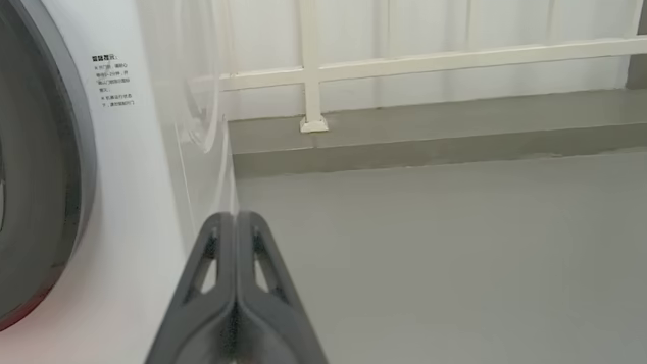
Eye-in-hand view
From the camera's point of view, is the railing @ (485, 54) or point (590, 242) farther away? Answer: railing @ (485, 54)
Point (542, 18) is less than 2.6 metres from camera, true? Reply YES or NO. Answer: YES.
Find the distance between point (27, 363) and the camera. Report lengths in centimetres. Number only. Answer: 52.7
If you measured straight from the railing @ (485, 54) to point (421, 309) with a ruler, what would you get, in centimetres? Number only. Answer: 69.2
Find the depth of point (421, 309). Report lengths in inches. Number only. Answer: 32.5
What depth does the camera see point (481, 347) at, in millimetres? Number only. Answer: 750
